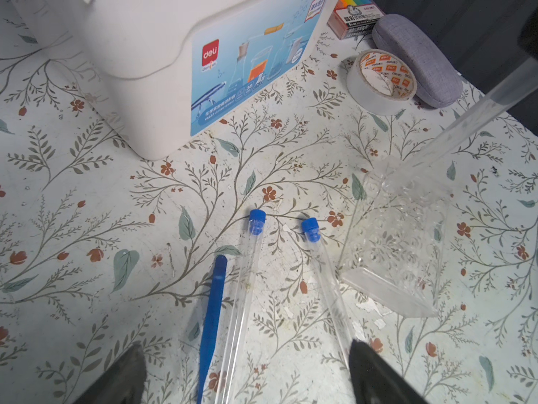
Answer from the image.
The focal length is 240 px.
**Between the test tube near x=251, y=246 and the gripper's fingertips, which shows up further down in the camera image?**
the gripper's fingertips

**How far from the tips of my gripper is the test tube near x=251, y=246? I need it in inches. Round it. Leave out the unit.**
5

